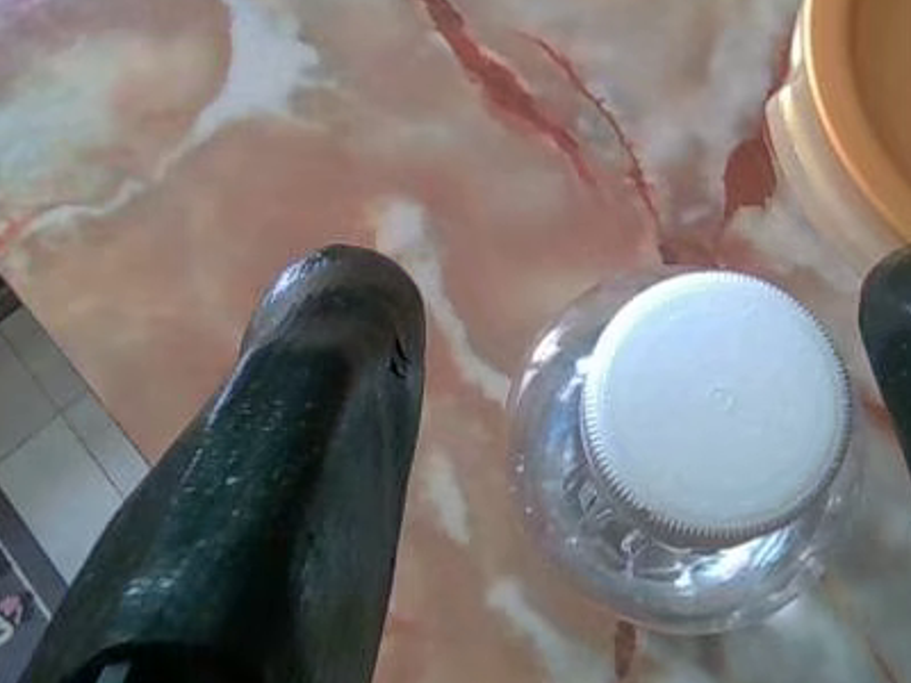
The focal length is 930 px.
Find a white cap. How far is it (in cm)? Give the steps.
Location: (718, 408)
Edges: (619, 311), (809, 501)
Apparent span = sqrt((809 - 619)**2 + (501 - 311)**2) = 269 px
Real span ~ 2.8 cm
Depth = focal length * real span / apparent span = 930 * 2.8 / 269 = 9.7 cm
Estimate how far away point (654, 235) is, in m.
0.252
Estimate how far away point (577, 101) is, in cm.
26.7
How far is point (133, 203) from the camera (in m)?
0.261
